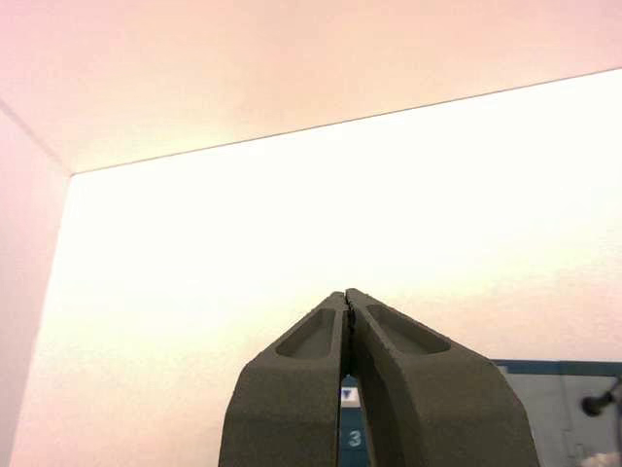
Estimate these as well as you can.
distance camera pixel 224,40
Approximately 44.9 centimetres
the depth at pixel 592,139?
Approximately 49.0 centimetres
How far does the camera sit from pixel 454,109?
Approximately 54.6 centimetres
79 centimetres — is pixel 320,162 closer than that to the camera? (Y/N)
Y
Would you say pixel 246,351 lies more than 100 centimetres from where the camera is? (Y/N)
N
